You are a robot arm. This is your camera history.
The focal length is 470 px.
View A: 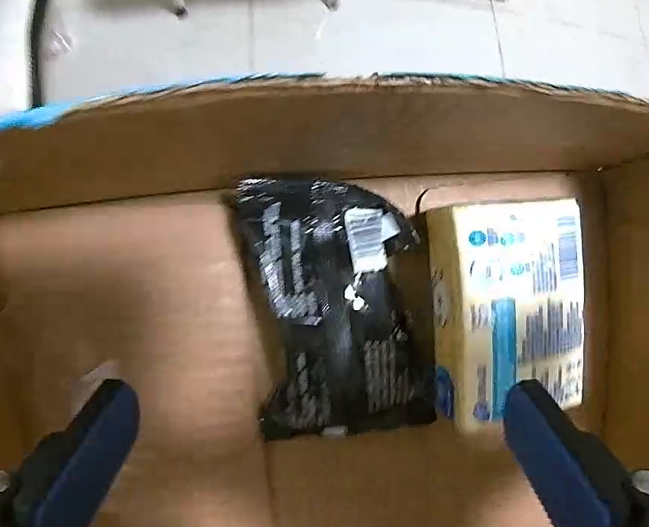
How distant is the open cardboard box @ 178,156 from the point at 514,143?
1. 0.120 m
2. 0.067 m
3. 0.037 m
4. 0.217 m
1. 0.120 m
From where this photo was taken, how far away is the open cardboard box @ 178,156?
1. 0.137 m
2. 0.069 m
1. 0.137 m
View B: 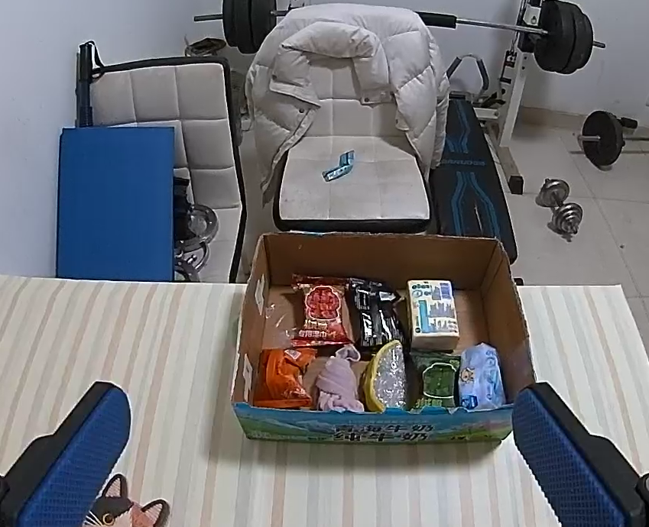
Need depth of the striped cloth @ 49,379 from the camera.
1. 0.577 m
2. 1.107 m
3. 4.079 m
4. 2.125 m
1. 0.577 m
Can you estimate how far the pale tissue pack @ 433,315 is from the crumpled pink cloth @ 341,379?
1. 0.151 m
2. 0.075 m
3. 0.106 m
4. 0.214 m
1. 0.151 m
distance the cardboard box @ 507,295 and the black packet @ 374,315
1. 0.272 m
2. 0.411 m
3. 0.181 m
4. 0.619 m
3. 0.181 m
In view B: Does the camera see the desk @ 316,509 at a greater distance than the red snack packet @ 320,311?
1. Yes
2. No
2. No
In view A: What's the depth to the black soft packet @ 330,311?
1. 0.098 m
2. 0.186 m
2. 0.186 m
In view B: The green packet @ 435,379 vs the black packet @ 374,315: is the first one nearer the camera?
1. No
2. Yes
2. Yes
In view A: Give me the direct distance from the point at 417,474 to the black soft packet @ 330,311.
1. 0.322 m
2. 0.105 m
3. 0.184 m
2. 0.105 m
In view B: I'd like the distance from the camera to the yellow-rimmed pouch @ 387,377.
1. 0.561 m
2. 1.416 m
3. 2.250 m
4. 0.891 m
1. 0.561 m
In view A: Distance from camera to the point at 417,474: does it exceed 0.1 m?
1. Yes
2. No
1. Yes
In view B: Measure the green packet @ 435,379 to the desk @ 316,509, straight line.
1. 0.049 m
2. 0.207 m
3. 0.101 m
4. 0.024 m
2. 0.207 m
